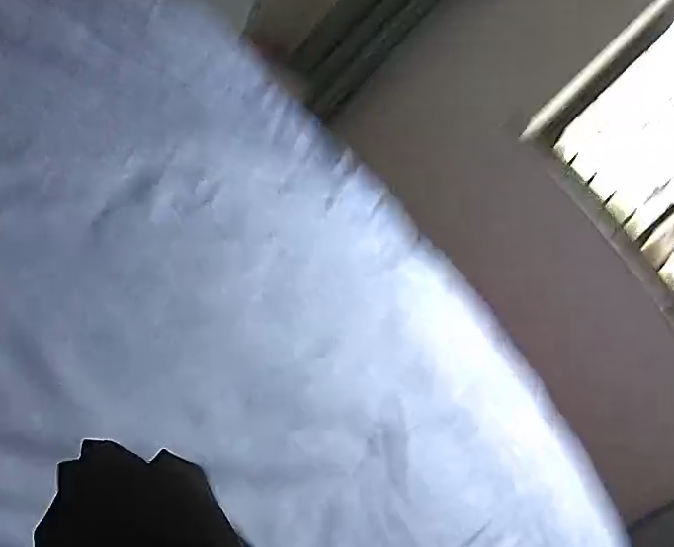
[INFO] d_depth(point (503, 536), point (52, 393)): 1 ft.
[INFO] depth reading for point (457, 273): 7 ft.
[INFO] measured depth of point (629, 431): 6 ft.
[INFO] spatial distance point (52, 393) to point (503, 536): 2 ft.
[INFO] straight-line distance point (457, 273) to point (308, 431): 6 ft.
[INFO] point (581, 24) depth (from camera): 7 ft.
[INFO] nearer the camera, point (514, 262) or point (308, 431): Point (308, 431).
